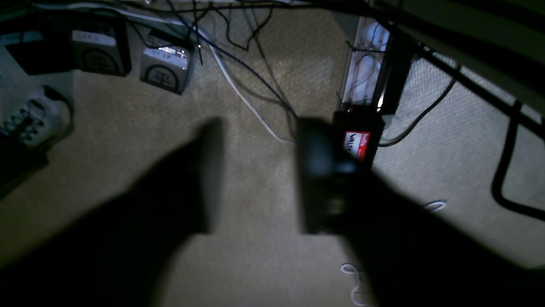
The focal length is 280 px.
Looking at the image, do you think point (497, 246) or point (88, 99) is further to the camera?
point (497, 246)

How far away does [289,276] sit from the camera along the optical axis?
0.907m

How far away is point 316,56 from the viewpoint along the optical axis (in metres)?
0.509

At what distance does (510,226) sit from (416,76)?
0.547 meters

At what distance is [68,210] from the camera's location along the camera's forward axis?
79.4 centimetres

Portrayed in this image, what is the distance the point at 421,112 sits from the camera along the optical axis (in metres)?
0.589

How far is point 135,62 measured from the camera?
0.514 m

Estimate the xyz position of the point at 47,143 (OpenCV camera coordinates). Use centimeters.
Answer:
(-55.0, -2.6, 65.4)

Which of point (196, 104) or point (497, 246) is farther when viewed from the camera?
point (497, 246)

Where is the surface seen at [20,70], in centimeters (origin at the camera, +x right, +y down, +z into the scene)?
(-51.1, -16.7, 53.7)

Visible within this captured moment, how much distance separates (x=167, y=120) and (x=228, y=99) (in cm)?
14.9

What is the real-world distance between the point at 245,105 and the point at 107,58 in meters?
0.264

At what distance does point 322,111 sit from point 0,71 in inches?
26.24

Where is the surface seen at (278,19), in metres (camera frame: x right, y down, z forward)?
(0.009, -0.233, 0.476)

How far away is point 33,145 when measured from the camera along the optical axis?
0.600 metres

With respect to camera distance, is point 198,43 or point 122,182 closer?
point 198,43

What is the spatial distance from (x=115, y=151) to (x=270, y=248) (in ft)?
1.648

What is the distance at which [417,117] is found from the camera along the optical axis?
59.6cm

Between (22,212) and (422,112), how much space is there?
1133 mm

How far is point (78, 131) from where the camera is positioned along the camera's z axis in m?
0.632

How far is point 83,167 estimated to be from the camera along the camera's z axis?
694 mm
